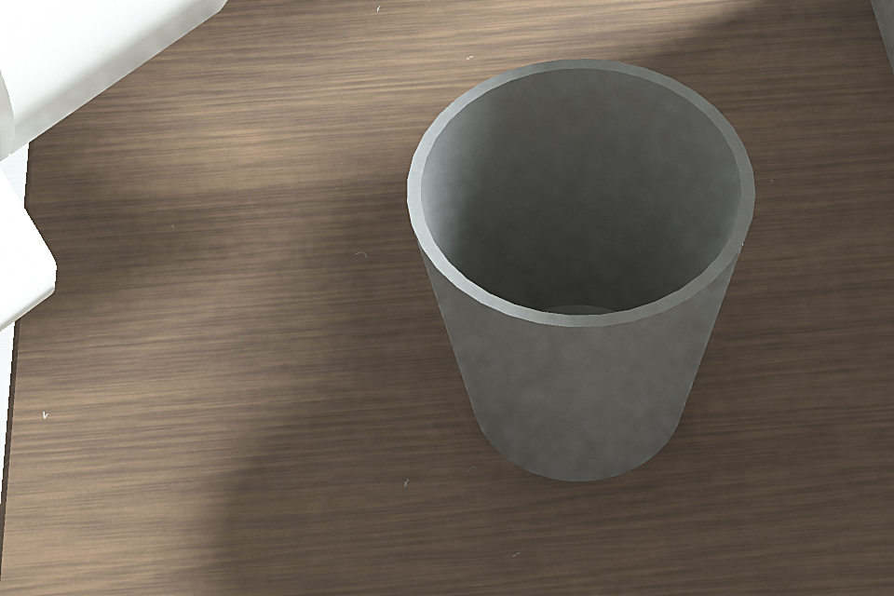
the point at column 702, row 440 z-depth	19.8 in
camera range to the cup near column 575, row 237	19.9 in
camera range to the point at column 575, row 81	18.6 in
